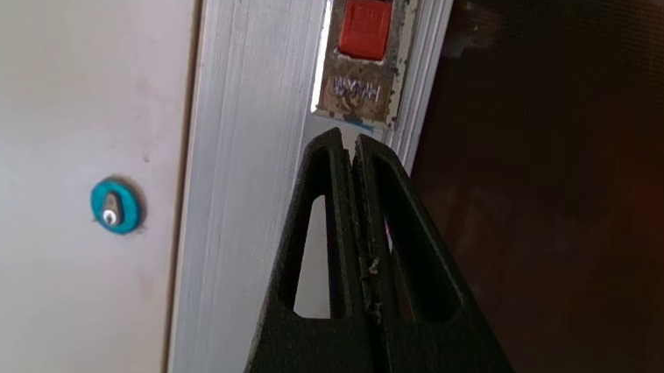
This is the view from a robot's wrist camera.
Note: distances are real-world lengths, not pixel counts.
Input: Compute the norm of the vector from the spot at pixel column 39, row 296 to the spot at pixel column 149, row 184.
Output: The distance is about 0.189 m.
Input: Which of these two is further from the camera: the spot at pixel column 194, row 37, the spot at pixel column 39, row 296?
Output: It would be the spot at pixel column 39, row 296.
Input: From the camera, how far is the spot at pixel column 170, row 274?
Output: Approximately 0.500 m.
